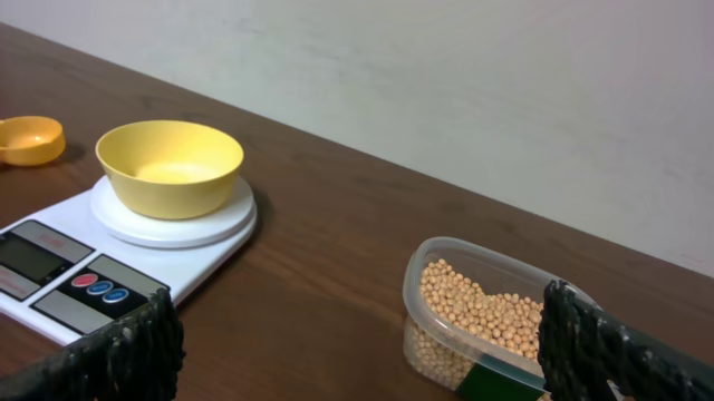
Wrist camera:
Query: How close are the fingertips to the pale yellow bowl seen at [172, 160], distance-wise?
[A] 33 centimetres
[B] 13 centimetres
[C] 51 centimetres
[D] 21 centimetres
Result: [A] 33 centimetres
Query: Looking at the image, how far left or right of the fingertips is the white scale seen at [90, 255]?
[A] left: 21 centimetres
[B] right: 21 centimetres
Result: [A] left: 21 centimetres
Query: How far forward until the jaws are level with the white scale?
[A] 16 centimetres
[B] 27 centimetres
Result: [A] 16 centimetres
